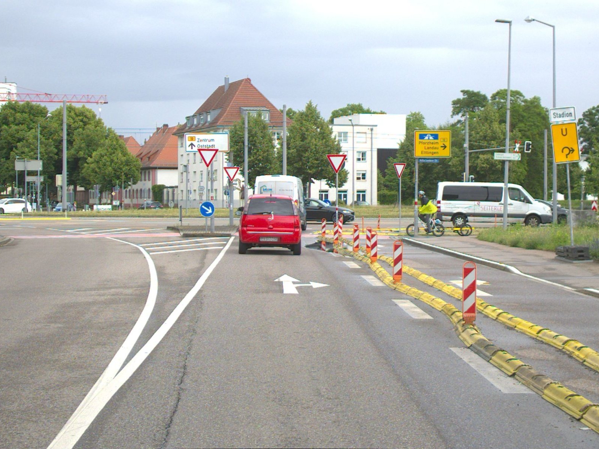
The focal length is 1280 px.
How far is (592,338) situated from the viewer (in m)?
14.1

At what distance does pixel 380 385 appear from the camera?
10.4m

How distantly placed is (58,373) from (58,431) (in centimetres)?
291

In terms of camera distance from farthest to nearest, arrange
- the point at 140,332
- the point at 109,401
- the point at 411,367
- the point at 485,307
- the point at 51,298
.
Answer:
the point at 51,298, the point at 485,307, the point at 140,332, the point at 411,367, the point at 109,401

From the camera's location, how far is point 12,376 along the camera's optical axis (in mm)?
10909

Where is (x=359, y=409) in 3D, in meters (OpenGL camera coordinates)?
(0.43, -1.32, -9.23)

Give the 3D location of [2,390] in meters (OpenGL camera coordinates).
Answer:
(-2.36, -1.31, -10.14)

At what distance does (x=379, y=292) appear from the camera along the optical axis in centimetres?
2132

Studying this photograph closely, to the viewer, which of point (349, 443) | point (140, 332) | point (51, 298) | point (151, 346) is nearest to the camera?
point (349, 443)

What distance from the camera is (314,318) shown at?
51.9 feet

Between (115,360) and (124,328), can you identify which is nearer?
(115,360)

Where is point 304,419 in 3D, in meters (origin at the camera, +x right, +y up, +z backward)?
(0.03, -1.33, -8.80)

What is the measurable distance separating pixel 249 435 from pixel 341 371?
10.2 ft

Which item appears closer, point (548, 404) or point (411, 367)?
point (548, 404)

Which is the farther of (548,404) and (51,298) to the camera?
(51,298)

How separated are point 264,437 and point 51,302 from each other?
10836 millimetres

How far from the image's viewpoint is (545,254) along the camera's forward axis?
32.7 metres

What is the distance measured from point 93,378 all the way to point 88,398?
1152mm

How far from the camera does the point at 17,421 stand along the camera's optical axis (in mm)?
8714

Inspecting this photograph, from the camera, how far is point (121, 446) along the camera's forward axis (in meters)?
7.81

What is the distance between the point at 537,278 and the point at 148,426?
17515mm

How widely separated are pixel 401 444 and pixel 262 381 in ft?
8.74

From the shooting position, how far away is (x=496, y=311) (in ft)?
55.1
